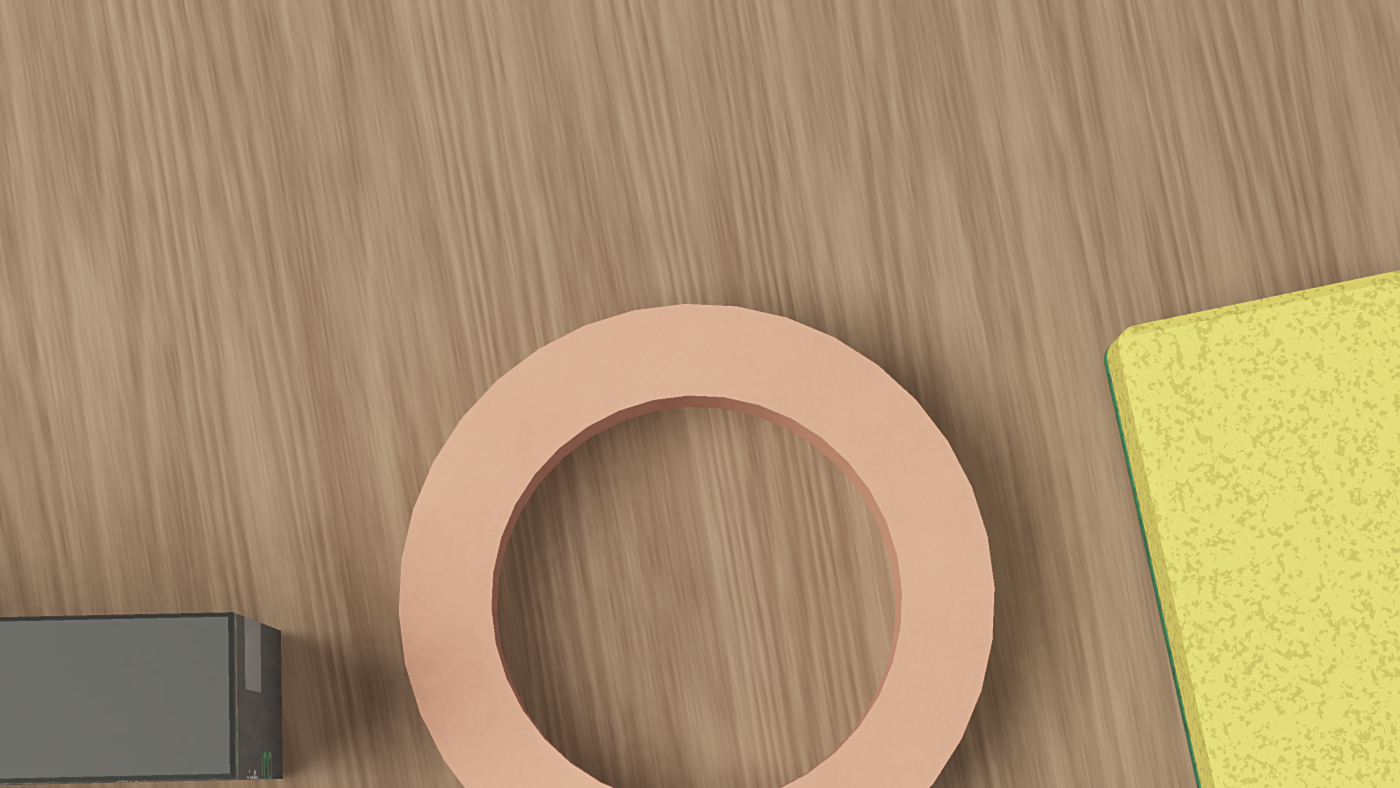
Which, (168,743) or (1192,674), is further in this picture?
(1192,674)

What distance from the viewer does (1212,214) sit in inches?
31.92

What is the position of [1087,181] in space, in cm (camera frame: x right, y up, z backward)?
(7.5, 4.1, -81.1)

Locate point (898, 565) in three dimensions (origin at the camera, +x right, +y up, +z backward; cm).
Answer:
(3.7, -3.2, -78.1)

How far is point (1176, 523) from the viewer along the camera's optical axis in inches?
30.49

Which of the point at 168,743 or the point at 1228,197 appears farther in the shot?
the point at 1228,197

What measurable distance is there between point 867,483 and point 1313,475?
0.269 ft

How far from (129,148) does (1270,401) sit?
223 mm

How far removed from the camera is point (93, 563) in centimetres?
80.4

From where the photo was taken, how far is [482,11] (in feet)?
2.671

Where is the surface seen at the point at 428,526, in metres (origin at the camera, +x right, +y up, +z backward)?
(-0.050, -0.025, -0.781)

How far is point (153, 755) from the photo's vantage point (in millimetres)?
715

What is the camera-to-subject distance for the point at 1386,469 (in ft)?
2.544

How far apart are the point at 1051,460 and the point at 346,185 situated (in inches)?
5.71

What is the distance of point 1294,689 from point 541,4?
19.5 centimetres

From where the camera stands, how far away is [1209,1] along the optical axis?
2.673 feet

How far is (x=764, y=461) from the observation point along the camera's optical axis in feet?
2.645

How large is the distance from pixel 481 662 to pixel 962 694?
8.9cm

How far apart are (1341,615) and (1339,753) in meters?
0.025

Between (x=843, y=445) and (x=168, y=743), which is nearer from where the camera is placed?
(x=168, y=743)

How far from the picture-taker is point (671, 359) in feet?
2.571
